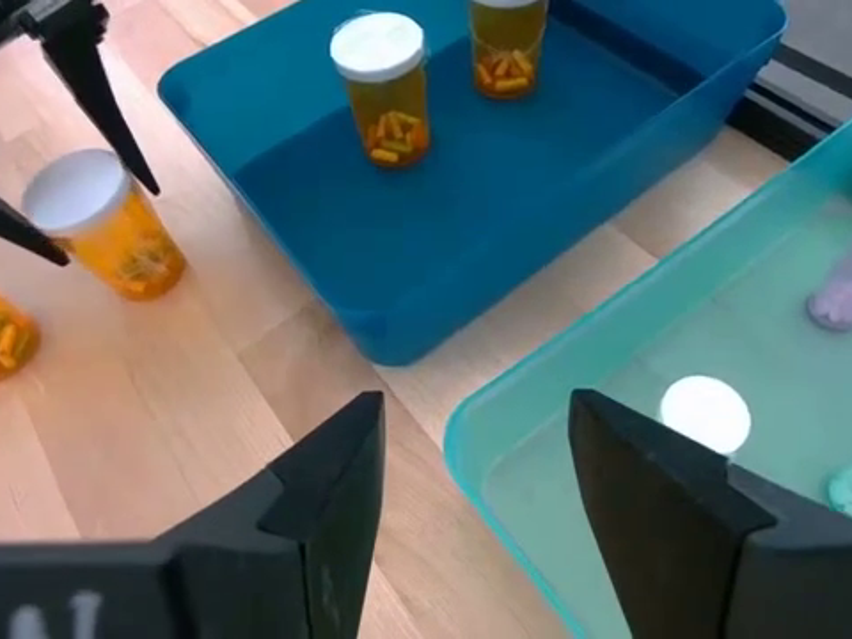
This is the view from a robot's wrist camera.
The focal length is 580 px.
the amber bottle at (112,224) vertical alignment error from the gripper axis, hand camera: up 0.5 cm
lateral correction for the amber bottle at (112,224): left
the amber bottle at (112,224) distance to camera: 25.7 cm
